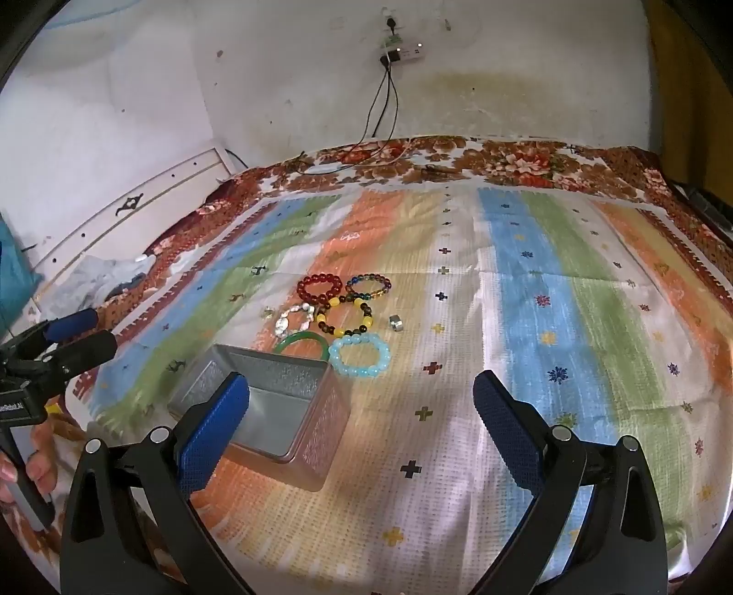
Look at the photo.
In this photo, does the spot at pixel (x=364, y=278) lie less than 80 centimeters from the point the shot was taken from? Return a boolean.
true
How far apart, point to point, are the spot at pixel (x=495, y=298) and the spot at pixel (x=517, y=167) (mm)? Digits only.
650
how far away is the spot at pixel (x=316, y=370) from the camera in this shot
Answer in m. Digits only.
0.225
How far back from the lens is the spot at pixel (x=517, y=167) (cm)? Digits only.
72.5
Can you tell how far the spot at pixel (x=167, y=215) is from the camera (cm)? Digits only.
88.2
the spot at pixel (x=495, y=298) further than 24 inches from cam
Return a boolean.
false
